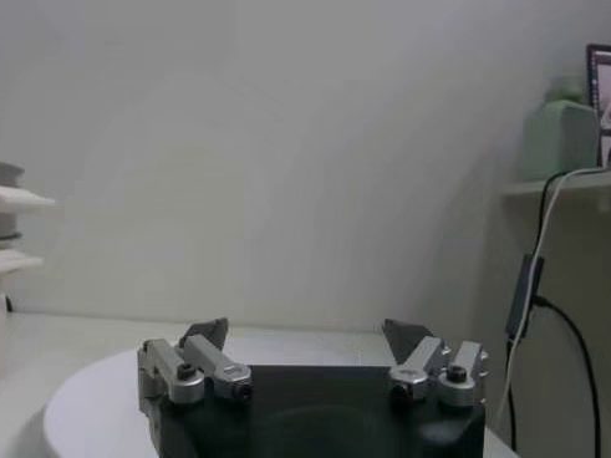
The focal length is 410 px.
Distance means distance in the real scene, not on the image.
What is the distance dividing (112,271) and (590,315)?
2.900 feet

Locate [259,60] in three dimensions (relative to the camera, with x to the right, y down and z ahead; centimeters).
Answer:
(-8.0, -28.9, 69.5)

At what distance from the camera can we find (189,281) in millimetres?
694

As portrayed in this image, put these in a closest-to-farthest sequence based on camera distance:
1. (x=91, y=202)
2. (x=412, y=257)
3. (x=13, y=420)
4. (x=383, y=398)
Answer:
(x=383, y=398)
(x=13, y=420)
(x=91, y=202)
(x=412, y=257)

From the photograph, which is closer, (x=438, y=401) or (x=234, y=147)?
(x=438, y=401)

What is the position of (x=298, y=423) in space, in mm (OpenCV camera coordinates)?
(-3, 63, 131)

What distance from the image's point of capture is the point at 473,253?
769 millimetres

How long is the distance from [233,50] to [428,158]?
1.288ft

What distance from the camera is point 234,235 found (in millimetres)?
701

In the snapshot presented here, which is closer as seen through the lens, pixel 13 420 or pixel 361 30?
pixel 13 420

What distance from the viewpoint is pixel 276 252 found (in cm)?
71.3

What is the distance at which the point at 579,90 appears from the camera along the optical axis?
2.303 ft

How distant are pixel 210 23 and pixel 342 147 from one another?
0.307 m

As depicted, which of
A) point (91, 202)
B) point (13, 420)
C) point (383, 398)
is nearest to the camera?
point (383, 398)

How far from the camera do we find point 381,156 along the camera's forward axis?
73.4cm

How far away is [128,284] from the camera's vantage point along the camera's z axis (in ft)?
2.230

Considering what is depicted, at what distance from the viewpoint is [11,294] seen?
2.145 ft

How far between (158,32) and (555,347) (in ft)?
3.074

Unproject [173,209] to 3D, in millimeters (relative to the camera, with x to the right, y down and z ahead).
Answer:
(-225, -33, 685)

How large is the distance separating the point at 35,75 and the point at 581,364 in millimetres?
1131

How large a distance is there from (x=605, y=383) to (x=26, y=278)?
1.077 metres

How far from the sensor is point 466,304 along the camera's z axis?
77.3cm
